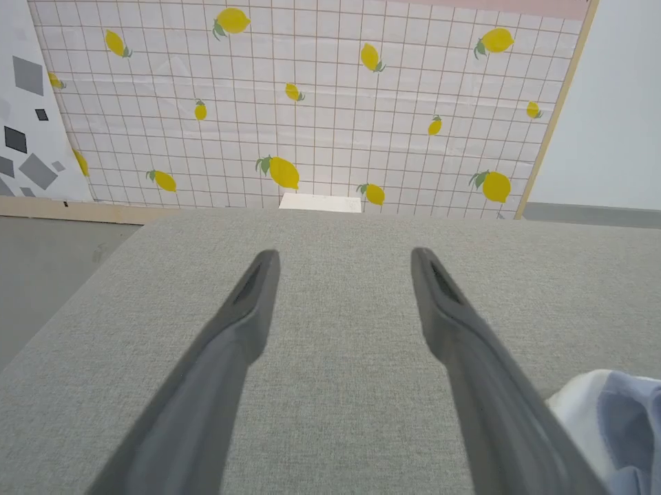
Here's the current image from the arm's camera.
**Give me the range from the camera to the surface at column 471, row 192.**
Estimated at 886 millimeters.

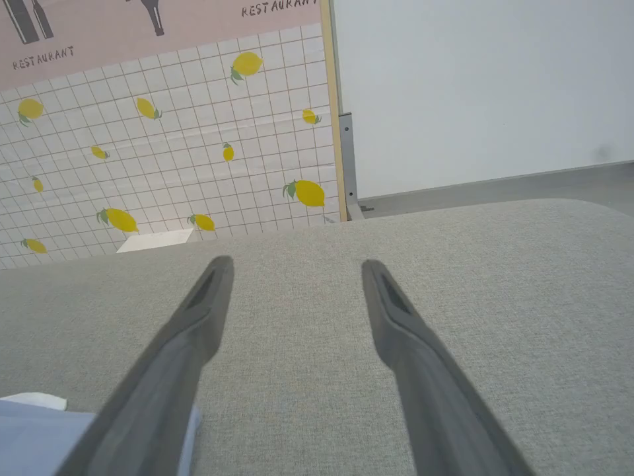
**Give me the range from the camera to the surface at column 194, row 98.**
Estimated at 741 millimeters.

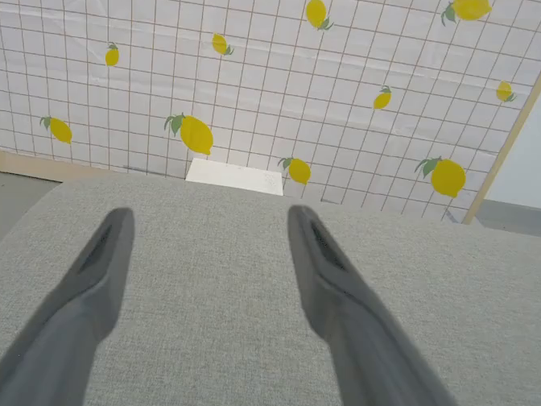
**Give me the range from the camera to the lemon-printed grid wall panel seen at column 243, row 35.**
Estimated at 765 millimeters.

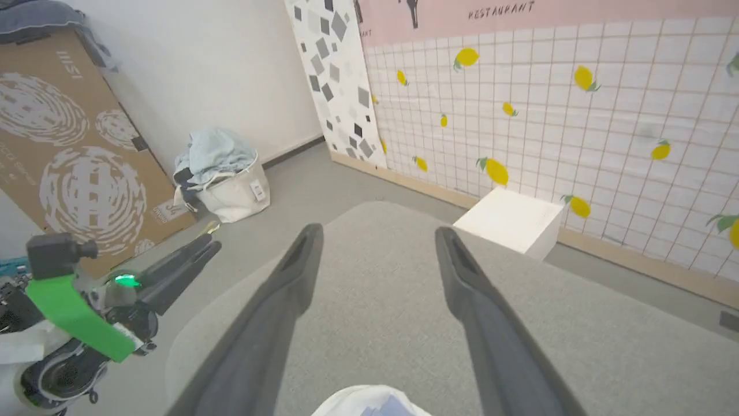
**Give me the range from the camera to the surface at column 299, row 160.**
Estimated at 1878 millimeters.

